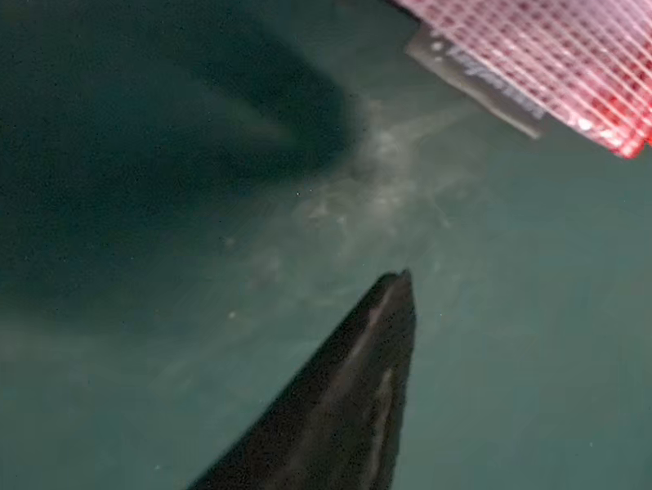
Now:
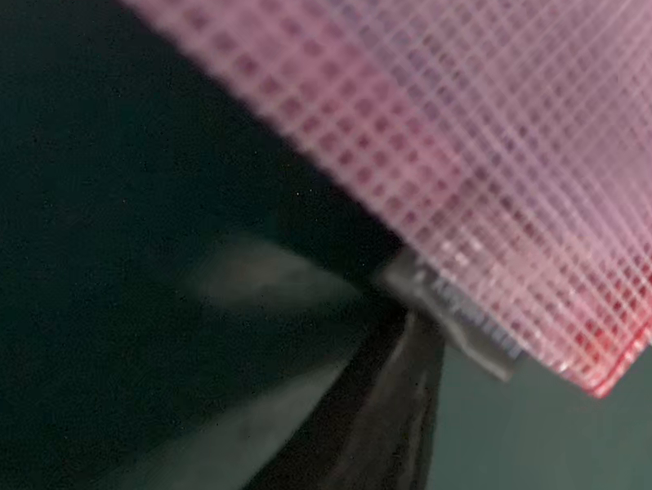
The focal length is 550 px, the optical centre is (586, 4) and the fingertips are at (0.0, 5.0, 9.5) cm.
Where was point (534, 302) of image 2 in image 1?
[545, 72]
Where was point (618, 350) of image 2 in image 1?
[635, 115]
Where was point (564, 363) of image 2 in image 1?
[584, 124]
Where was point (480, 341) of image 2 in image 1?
[503, 103]
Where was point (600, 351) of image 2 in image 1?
[617, 115]
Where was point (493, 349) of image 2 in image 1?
[518, 110]
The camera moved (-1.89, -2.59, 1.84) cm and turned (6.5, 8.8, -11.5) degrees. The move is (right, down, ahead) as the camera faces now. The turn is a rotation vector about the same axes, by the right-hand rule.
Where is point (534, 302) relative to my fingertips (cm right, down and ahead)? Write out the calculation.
In image 1: (545, 72)
Lens distortion: small
Without the rotation = (545, 72) rotated by (-6.5, -8.8, 11.5) degrees = (437, 120)
Parallax in y = 120 − 302 = -182 px
Pixels from centre = 120 − 4 = 116 px
Depth = (focal length × move down − pixels from centre × move ahead) / parallax = (550 × (-2.59) − 116 × 1.84) / (-182) = (-1424.5 − 213.44) / (-182) = -1637.94 / (-182) = 9.0 cm
Right of the camera ≈ -0.8 cm
Down from the camera ≈ 4.6 cm
Offset = (right, down, depth) − fingertips = (-0.8, 4.6, 9.0) − (0.0, 5.0, 9.5) = (-0.8, -0.4, -0.5) cm
If I closed now, would that point be between the fingertips? yes
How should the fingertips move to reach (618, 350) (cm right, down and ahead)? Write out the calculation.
In image 1: (635, 115)
Lens distortion: small
Without the rotation = (635, 115) rotated by (-6.5, -8.8, 11.5) degrees = (521, 181)
Parallax in y = 181 − 350 = -169 px
Pixels from centre = 181 − 4 = 177 px
Depth = (focal length × move down − pixels from centre × move ahead) / parallax = (550 × (-2.59) − 177 × 1.84) / (-169) = (-1424.5 − 325.68) / (-169) = -1750.18 / (-169) = 10.4 cm
Right of the camera ≈ 0.6 cm
Down from the camera ≈ 6.1 cm
Offset = (right, down, depth) − fingertips = (0.6, 6.1, 10.4) − (0.0, 5.0, 9.5) = (0.6, 1.1, 0.9) cm
If I closed now, would that point be between the fingertips? maybe
